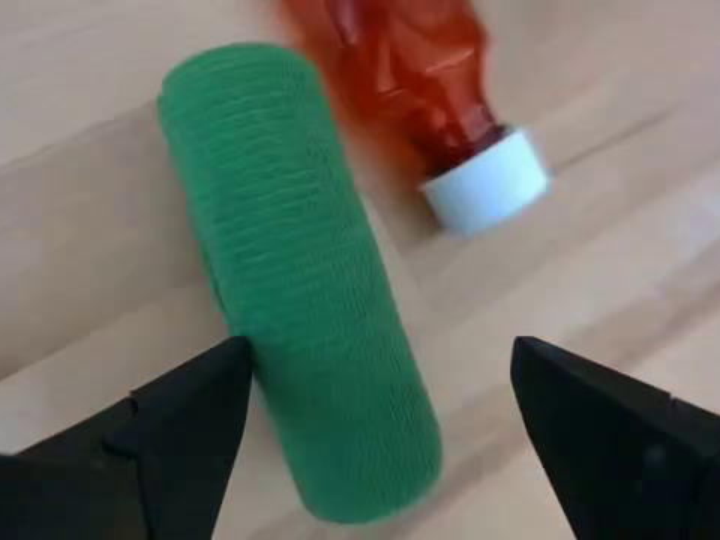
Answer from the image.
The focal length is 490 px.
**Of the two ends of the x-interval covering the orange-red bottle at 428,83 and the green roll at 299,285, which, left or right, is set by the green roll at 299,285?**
Left.

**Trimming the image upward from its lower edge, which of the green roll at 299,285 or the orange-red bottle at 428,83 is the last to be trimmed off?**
The orange-red bottle.

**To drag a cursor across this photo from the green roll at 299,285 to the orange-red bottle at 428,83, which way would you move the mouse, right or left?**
Right.

